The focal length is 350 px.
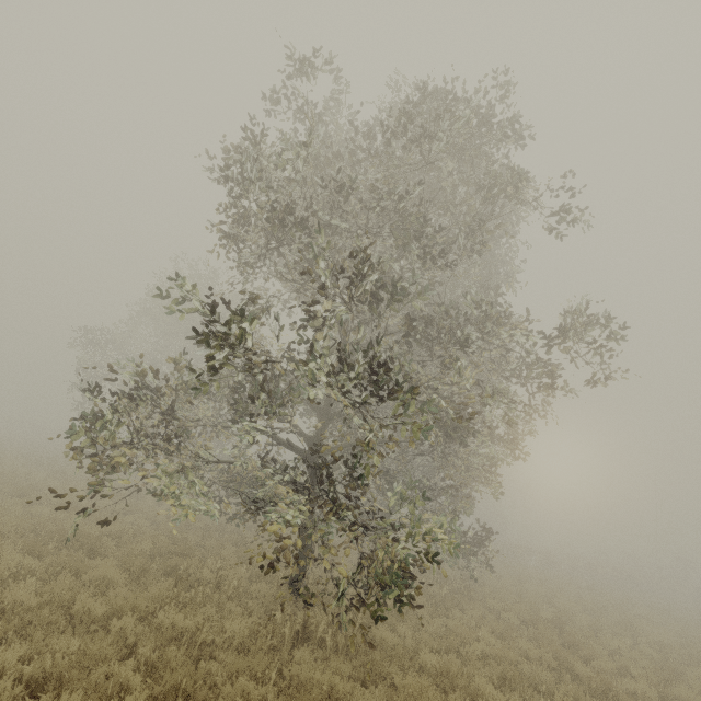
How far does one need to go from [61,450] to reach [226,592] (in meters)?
32.6

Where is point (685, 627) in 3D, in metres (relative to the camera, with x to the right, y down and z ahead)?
(16.92, 13.98, 17.72)

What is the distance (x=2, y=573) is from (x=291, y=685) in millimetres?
5701

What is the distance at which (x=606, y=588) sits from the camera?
88.7 feet

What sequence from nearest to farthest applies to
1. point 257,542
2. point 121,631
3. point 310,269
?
point 310,269 < point 121,631 < point 257,542

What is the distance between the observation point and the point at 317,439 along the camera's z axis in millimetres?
10930

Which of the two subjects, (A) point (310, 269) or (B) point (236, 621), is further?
(B) point (236, 621)

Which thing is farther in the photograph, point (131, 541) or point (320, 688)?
point (131, 541)

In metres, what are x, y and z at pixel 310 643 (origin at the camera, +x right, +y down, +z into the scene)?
(-0.80, 5.85, 7.00)

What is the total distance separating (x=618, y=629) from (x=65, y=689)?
18008 millimetres

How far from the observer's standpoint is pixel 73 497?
45.5 feet

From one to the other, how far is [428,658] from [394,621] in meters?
2.17

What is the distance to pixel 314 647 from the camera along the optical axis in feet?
23.0

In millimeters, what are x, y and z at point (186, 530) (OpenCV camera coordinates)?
(-6070, 6679, 12992)

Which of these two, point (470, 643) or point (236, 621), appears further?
point (470, 643)

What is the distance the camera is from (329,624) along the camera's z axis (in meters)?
7.55

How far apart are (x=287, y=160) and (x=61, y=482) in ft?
62.2

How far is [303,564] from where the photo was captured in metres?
6.23

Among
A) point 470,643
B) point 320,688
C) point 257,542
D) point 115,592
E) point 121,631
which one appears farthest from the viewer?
point 257,542

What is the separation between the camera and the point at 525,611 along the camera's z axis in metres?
12.5
